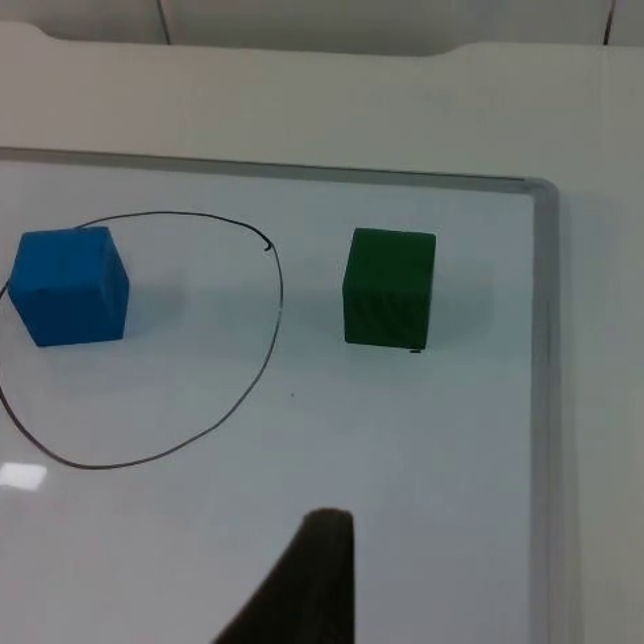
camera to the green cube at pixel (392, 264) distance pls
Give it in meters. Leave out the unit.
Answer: 0.459
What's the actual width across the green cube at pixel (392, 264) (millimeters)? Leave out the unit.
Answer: 49
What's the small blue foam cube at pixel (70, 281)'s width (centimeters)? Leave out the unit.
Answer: 7.1
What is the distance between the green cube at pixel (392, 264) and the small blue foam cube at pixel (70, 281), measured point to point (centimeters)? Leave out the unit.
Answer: 17.8
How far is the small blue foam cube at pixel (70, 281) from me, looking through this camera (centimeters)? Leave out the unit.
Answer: 45.5
